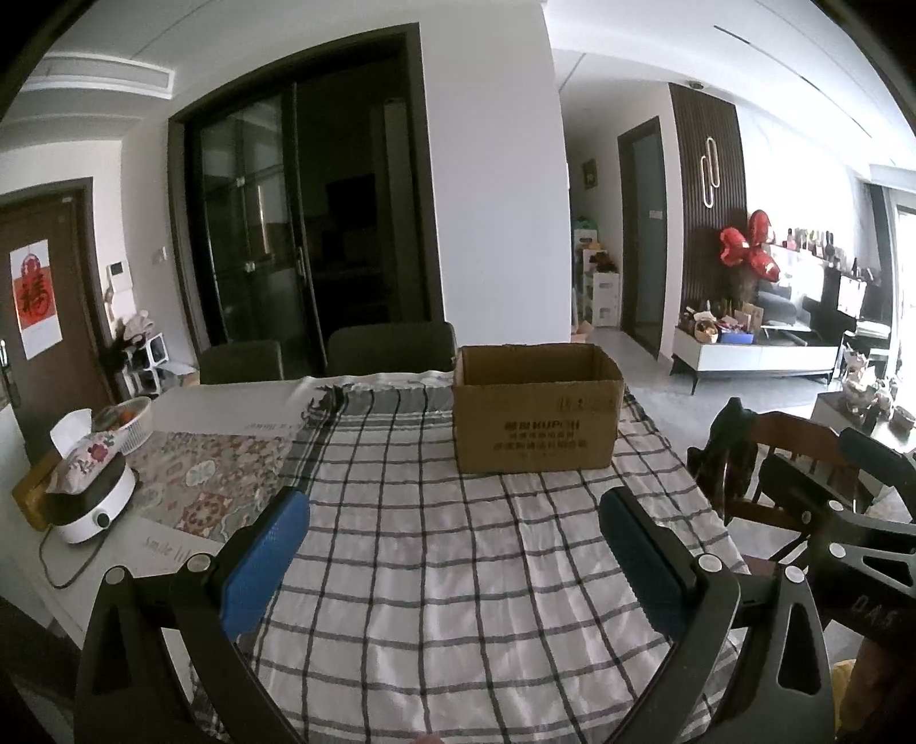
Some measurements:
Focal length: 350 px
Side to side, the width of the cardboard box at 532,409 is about 0.23 m.
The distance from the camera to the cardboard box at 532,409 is 0.45 m.
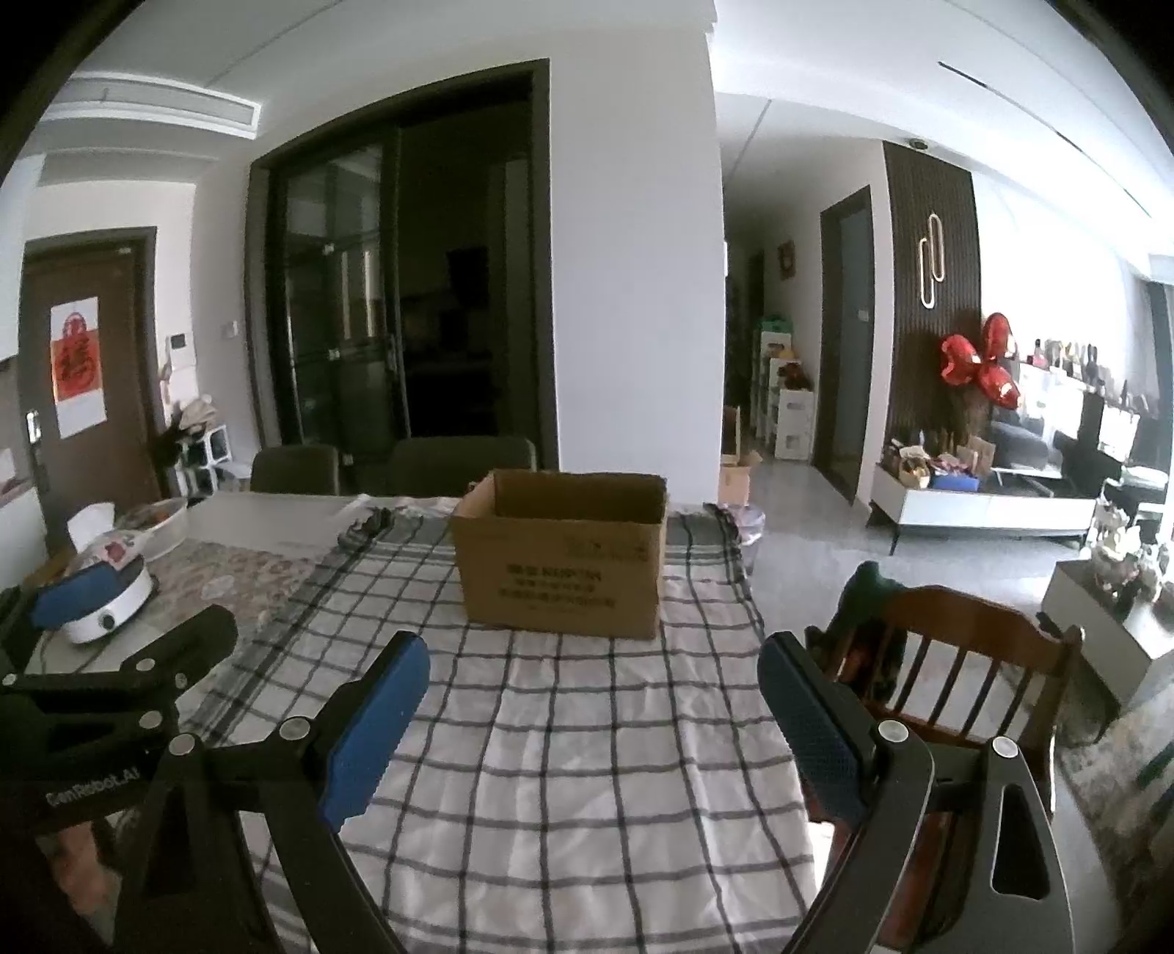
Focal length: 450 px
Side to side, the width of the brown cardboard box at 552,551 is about 0.23 m.
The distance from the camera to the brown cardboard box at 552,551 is 0.47 m.
